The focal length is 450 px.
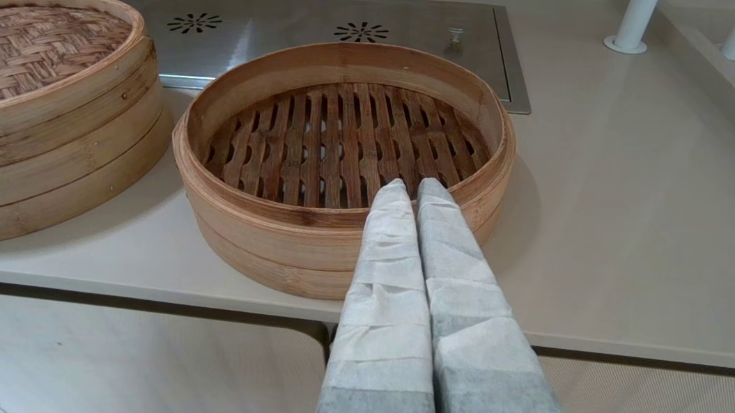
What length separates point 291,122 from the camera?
1.534 ft

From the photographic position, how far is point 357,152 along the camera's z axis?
0.428m

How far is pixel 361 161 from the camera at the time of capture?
0.416 metres

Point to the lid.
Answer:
[3, 46]

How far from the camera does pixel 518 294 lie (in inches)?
13.70

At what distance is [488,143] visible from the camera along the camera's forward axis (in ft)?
1.376

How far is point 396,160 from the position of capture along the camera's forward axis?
0.414 meters

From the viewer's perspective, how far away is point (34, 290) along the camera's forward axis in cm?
35.6

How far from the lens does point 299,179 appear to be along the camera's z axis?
39.6cm
